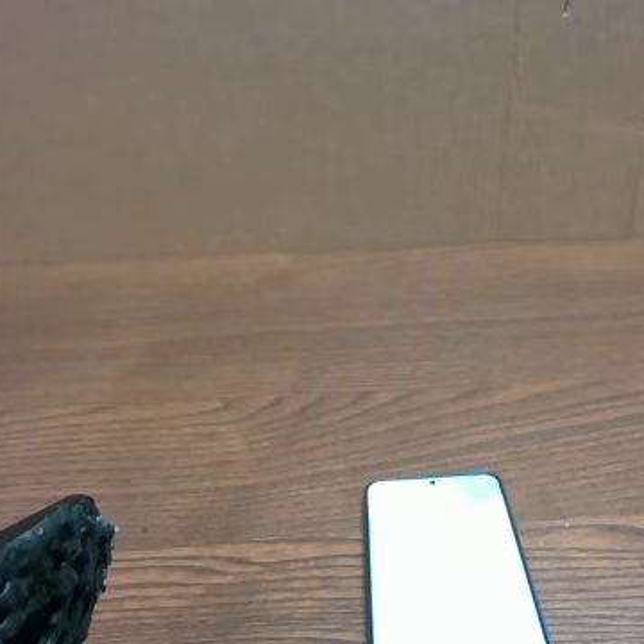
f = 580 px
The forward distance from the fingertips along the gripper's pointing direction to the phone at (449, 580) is 0.119 m.
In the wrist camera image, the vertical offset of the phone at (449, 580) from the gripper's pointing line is 0.155 m down.
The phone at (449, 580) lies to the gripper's right.
